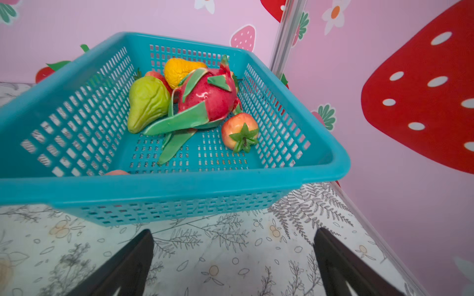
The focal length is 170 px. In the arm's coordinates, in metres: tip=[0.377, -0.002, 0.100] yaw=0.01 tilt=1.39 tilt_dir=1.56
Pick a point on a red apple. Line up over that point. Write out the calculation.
Red apple: pixel (239, 132)
Spot straight below the gripper: (217, 287)
Offset right in the image ≈ 0.016 m
Offset up in the image ≈ 0.159 m
Image right, in the arm's axes = (cos(yaw), sin(yaw)) = (cos(0.01), sin(0.01)) = (1.000, 0.010)
Image up, in the arm's axes = (-sin(yaw), cos(yaw)) = (-0.010, 1.000)
Move = offset right × image right + offset up × image up = 0.016 × (1.000, 0.010) + 0.159 × (-0.010, 1.000) = (0.014, 0.159) m
Target = tip + move = (0.377, -0.002) + (0.014, 0.159) = (0.391, 0.157) m
Distance to move = √(0.014² + 0.159²) = 0.160 m
Lined up already (within 0.02 m)? 0.160 ≥ 0.02, so no
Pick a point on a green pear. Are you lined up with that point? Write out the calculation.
Green pear: pixel (147, 102)
Spot straight below the gripper: (217, 287)
Offset right in the image ≈ -0.130 m
Offset up in the image ≈ 0.198 m
Image right, in the arm's axes = (cos(yaw), sin(yaw)) = (cos(0.01), sin(0.01)) = (1.000, 0.010)
Image up, in the arm's axes = (-sin(yaw), cos(yaw)) = (-0.010, 1.000)
Move = offset right × image right + offset up × image up = -0.130 × (1.000, 0.010) + 0.198 × (-0.010, 1.000) = (-0.132, 0.197) m
Target = tip + move = (0.377, -0.002) + (-0.132, 0.197) = (0.245, 0.195) m
Distance to move = √((-0.132)² + 0.197²) = 0.237 m
Lined up (within 0.02 m)? 0.237 ≥ 0.02, so no
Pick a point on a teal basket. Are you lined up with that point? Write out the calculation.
Teal basket: pixel (179, 189)
Spot straight below the gripper: (217, 287)
Offset right in the image ≈ -0.034 m
Offset up in the image ≈ 0.018 m
Image right, in the arm's axes = (cos(yaw), sin(yaw)) = (cos(0.01), sin(0.01)) = (1.000, 0.010)
Image up, in the arm's axes = (-sin(yaw), cos(yaw)) = (-0.010, 1.000)
Move = offset right × image right + offset up × image up = -0.034 × (1.000, 0.010) + 0.018 × (-0.010, 1.000) = (-0.034, 0.018) m
Target = tip + move = (0.377, -0.002) + (-0.034, 0.018) = (0.343, 0.016) m
Distance to move = √((-0.034)² + 0.018²) = 0.038 m
Lined up (within 0.02 m)? 0.038 ≥ 0.02, so no
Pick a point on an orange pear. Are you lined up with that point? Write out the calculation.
Orange pear: pixel (179, 70)
Spot straight below the gripper: (217, 287)
Offset right in the image ≈ -0.100 m
Offset up in the image ≈ 0.280 m
Image right, in the arm's axes = (cos(yaw), sin(yaw)) = (cos(0.01), sin(0.01)) = (1.000, 0.010)
Image up, in the arm's axes = (-sin(yaw), cos(yaw)) = (-0.010, 1.000)
Move = offset right × image right + offset up × image up = -0.100 × (1.000, 0.010) + 0.280 × (-0.010, 1.000) = (-0.103, 0.279) m
Target = tip + move = (0.377, -0.002) + (-0.103, 0.279) = (0.274, 0.277) m
Distance to move = √((-0.103)² + 0.279²) = 0.297 m
Lined up (within 0.02 m)? 0.297 ≥ 0.02, so no
